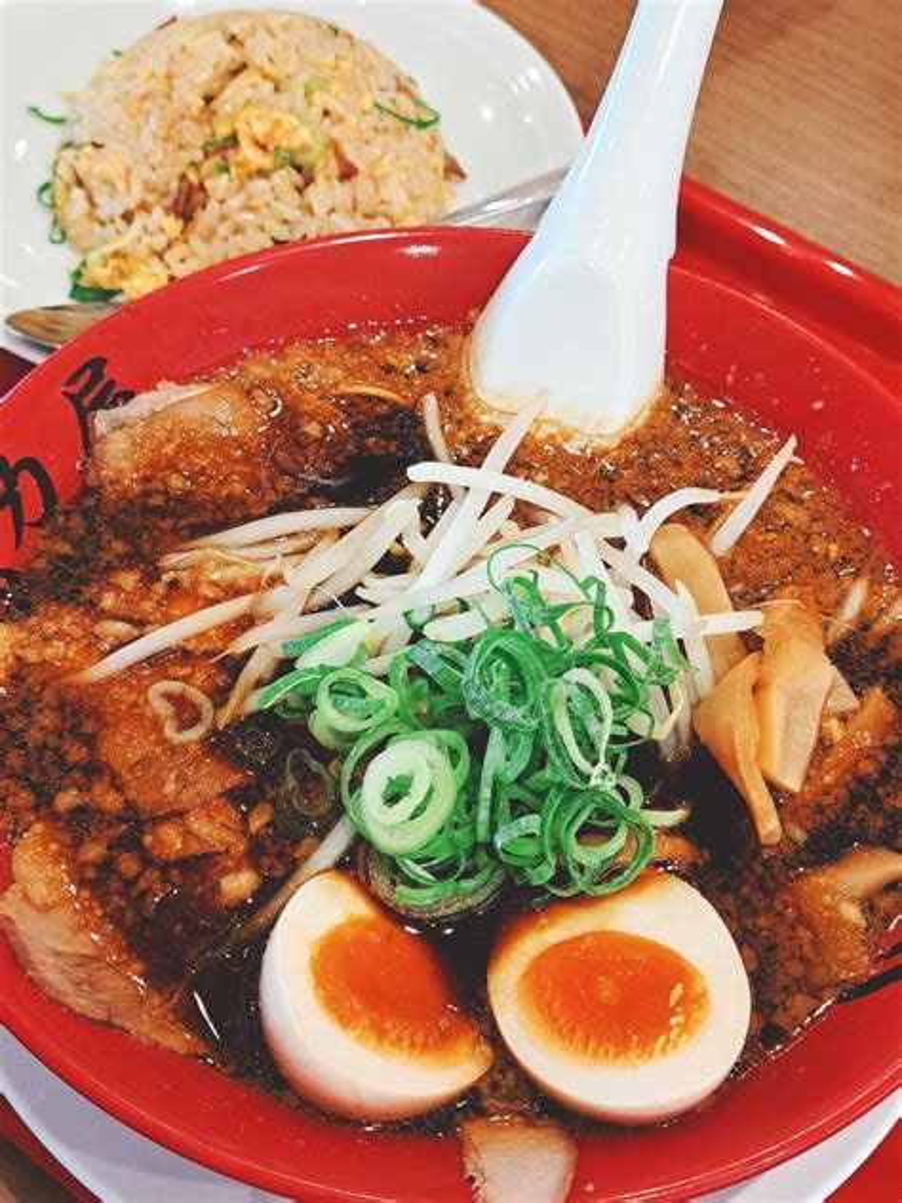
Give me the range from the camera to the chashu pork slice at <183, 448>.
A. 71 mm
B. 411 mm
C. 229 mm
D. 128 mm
B. 411 mm

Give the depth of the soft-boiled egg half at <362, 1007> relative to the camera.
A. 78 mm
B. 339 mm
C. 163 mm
B. 339 mm

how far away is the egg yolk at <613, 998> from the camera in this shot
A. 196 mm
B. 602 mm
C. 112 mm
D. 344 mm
D. 344 mm

